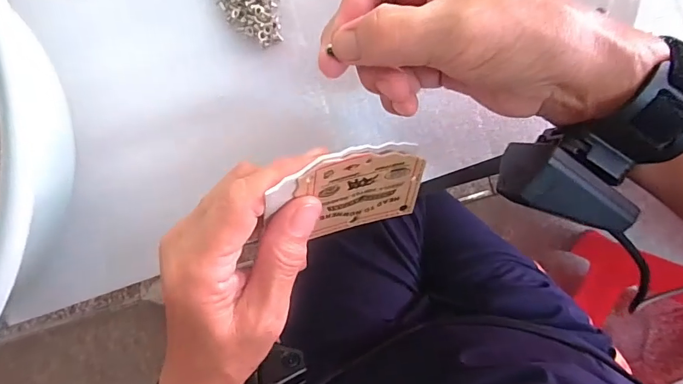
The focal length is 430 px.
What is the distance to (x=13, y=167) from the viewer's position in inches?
7.00

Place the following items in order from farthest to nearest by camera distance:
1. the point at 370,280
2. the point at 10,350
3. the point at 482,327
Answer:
1. the point at 10,350
2. the point at 370,280
3. the point at 482,327

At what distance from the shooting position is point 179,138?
0.276 metres

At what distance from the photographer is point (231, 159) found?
0.916 ft

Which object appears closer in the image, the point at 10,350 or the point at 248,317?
the point at 248,317

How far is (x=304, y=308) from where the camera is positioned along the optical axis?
404 millimetres

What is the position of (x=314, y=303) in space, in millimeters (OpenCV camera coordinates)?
(-25, 106, 409)

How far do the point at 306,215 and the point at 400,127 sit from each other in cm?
10.6

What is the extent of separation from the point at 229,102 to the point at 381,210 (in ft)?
0.410

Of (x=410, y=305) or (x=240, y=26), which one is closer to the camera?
(x=240, y=26)

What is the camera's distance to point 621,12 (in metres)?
0.264

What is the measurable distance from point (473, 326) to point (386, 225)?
0.124 meters

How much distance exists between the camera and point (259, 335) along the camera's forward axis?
199 millimetres

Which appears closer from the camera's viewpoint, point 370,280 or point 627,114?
point 627,114

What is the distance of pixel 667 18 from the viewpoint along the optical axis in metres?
0.265

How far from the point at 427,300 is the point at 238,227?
0.317m

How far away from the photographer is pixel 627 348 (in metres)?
1.018

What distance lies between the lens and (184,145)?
0.277 m

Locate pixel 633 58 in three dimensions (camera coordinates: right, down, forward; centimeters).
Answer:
(12.1, -5.6, 17.8)

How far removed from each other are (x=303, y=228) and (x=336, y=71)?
0.079 meters

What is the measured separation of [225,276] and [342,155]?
0.075m

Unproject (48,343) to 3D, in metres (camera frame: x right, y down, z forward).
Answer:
(-0.752, 0.389, 1.104)

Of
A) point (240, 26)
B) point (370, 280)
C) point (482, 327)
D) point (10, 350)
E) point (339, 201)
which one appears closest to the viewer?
point (339, 201)
